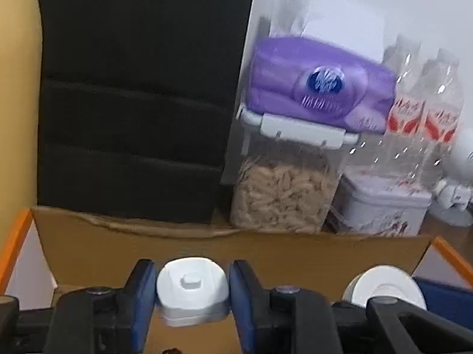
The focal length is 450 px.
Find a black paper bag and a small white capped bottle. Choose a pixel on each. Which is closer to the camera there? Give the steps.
Black paper bag: at (144, 48), depth ≈ 39.8 cm
Small white capped bottle: at (192, 300), depth ≈ 13.6 cm
Comparison: 13.6 < 39.8
Answer: small white capped bottle
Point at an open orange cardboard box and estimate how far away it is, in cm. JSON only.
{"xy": [228, 246], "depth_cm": 31.8}
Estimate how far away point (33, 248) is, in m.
0.283
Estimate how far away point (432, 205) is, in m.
0.575
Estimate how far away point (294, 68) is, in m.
0.392
